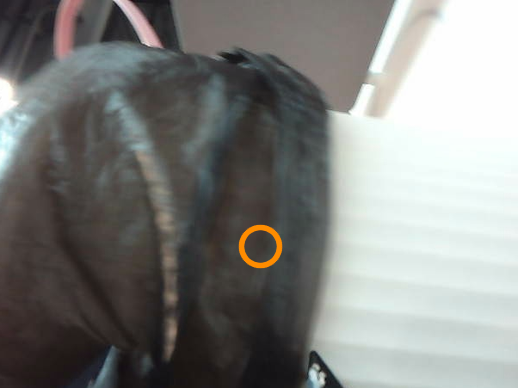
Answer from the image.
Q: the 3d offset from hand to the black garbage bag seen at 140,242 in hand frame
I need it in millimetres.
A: left by 18 mm, up by 23 mm and forward by 15 mm
